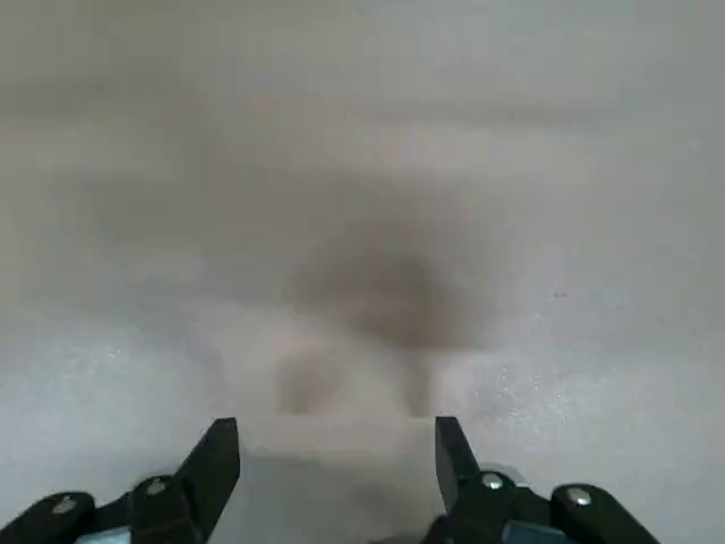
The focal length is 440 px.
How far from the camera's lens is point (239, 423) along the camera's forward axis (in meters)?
0.170

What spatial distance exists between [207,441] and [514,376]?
10.7 centimetres

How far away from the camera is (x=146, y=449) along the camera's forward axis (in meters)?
0.174

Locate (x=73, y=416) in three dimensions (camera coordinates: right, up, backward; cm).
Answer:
(-11.5, -5.7, -17.3)

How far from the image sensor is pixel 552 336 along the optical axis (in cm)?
15.7

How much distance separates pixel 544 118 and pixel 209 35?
0.112 meters

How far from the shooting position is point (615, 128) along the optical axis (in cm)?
14.1

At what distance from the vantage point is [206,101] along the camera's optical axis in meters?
0.145

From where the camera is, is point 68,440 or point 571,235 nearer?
point 571,235

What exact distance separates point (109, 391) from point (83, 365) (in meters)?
0.014

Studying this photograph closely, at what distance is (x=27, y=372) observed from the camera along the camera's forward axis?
0.170 m

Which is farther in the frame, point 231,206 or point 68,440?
point 68,440

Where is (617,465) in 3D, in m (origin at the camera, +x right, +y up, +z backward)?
(0.097, -0.073, -0.166)

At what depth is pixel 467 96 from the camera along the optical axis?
0.141 m

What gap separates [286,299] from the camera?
15.9 cm

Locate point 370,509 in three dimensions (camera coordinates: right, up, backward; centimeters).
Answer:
(0.3, -9.4, -17.4)

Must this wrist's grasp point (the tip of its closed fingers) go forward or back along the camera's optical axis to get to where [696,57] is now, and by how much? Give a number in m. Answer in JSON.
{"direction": "back", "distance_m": 0.020}

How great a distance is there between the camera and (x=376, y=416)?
0.166 m

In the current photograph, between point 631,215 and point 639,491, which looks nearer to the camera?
point 631,215

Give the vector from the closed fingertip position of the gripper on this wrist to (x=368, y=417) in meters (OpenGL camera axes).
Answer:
(0.010, 0.000, -0.011)

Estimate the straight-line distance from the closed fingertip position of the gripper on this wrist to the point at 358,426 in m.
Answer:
0.014

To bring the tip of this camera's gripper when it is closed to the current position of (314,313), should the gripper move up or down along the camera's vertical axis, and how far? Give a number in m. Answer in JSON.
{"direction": "up", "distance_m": 0.040}

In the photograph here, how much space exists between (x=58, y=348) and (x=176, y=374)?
4.7 cm

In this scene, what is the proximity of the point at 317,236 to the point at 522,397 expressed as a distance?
0.096 meters

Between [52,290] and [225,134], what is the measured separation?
89 mm
